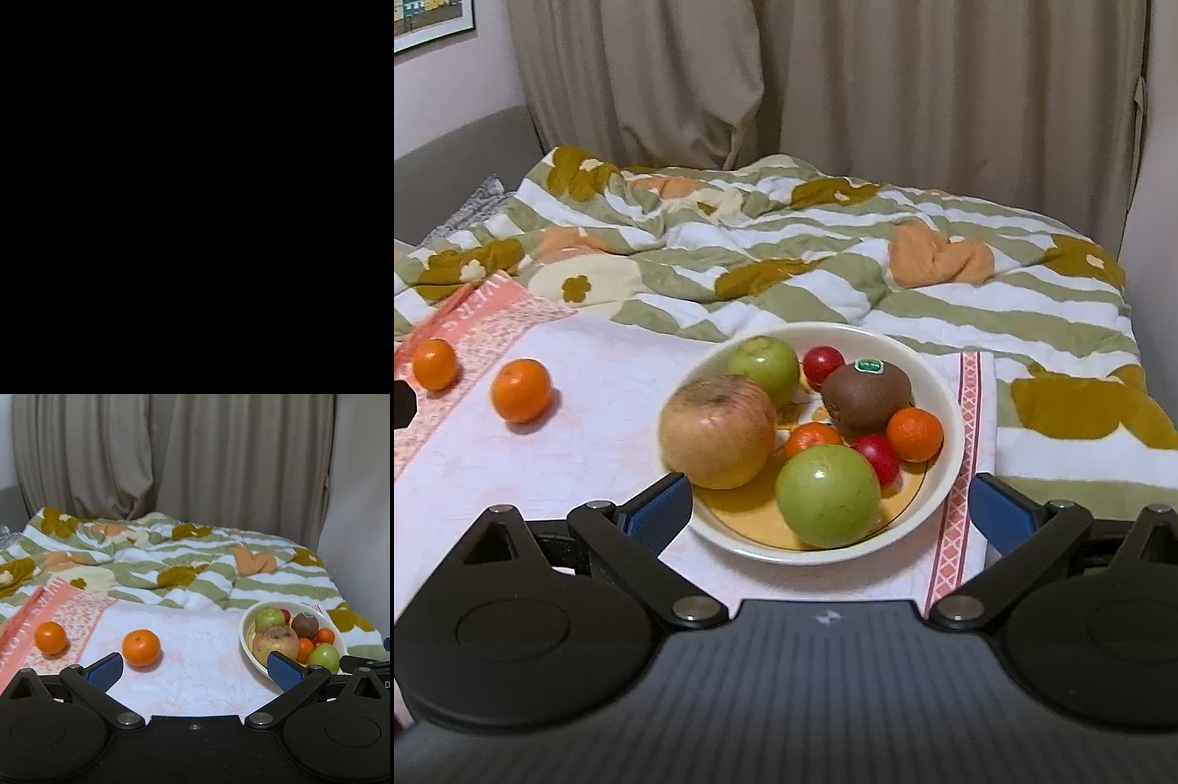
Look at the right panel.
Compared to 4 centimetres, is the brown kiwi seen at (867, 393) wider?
Yes.
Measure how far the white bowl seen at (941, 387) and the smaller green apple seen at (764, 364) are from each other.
12.2 centimetres.
